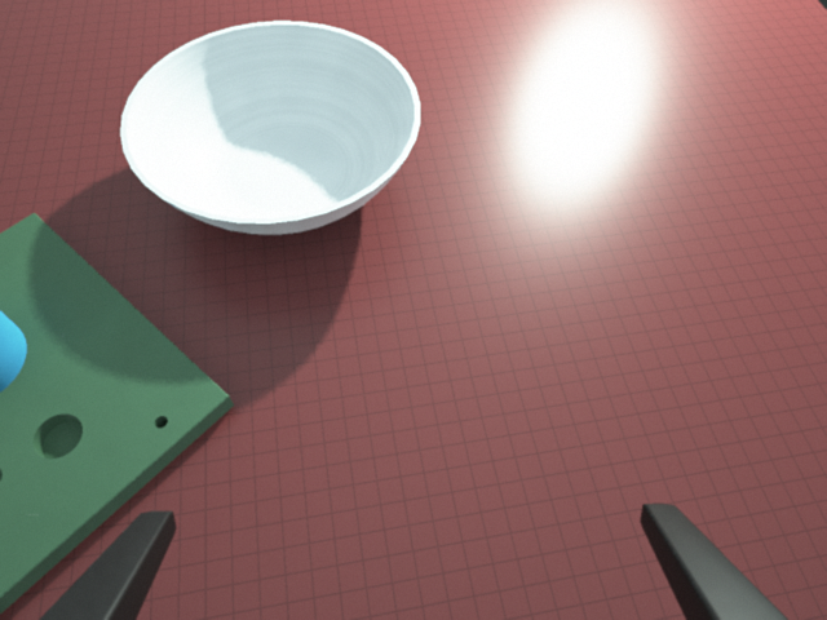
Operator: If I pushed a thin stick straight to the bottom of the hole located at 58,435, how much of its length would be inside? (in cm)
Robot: 0.9 cm
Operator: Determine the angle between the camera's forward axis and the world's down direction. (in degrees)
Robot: 32 deg
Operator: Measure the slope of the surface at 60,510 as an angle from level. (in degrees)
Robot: 0 deg
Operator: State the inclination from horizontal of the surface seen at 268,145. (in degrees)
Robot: 0 deg
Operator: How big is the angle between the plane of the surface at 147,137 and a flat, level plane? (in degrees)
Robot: 61 deg
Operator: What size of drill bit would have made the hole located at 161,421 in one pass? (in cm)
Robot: 0.6 cm
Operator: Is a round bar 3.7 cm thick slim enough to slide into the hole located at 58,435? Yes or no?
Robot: no
